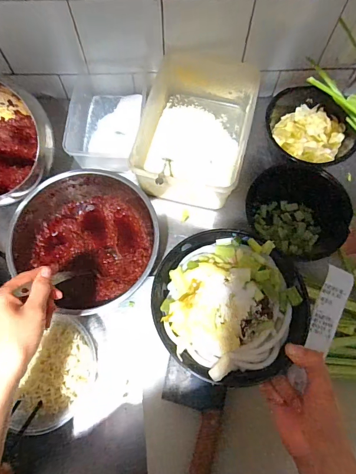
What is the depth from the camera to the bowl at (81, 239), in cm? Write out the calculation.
Opposite edges: (7, 242), (159, 242)
Real size across the line of sight ~ 26.2 cm
Size in pixels = 159 - 7 = 152 px
Focal length ~ 340 px
Depth = focal length * real size / size in pixels = 340 * 26.2 / 152 = 58.6 cm
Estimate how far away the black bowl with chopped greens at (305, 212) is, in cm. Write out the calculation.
Opposite edges: (245, 212), (353, 212)
Real size across the line of sight ~ 19.6 cm
Size in pixels = 353 - 245 = 108 px
Depth = focal length * real size / size in pixels = 340 * 19.6 / 108 = 61.7 cm
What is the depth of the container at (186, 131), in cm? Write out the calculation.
Opposite edges: (211, 57), (175, 202)
Real size across the line of sight ~ 28.9 cm
Size in pixels = sqrt((211 - 175)**2 + (202 - 57)**2) = 149 px
Depth = focal length * real size / size in pixels = 340 * 28.9 / 149 = 65.9 cm
